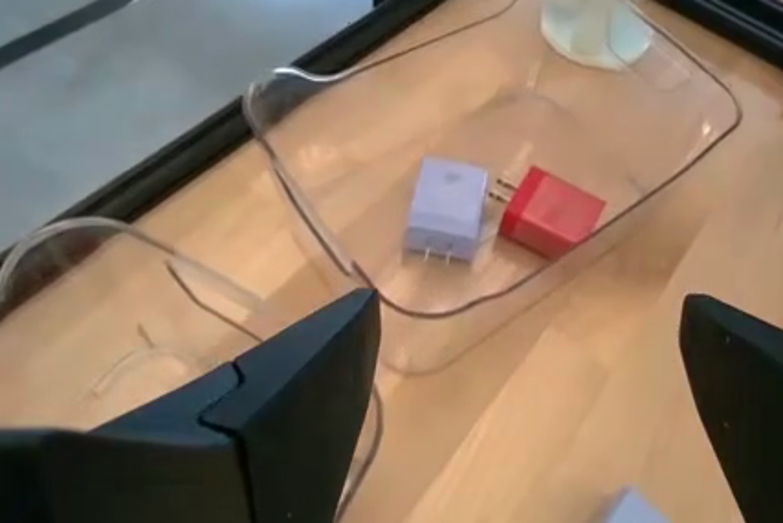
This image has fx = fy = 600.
**width of the small red rectangular plastic block @ x=554, y=210 (inches)? Tell me briefly.**
The estimated width of the small red rectangular plastic block @ x=554, y=210 is 2.1 in.

**How wide does the hand have to open to take the lilac plug adapter @ x=444, y=219 (inches)? Tell me briefly.**
The estimated width of the lilac plug adapter @ x=444, y=219 is 1.8 in.

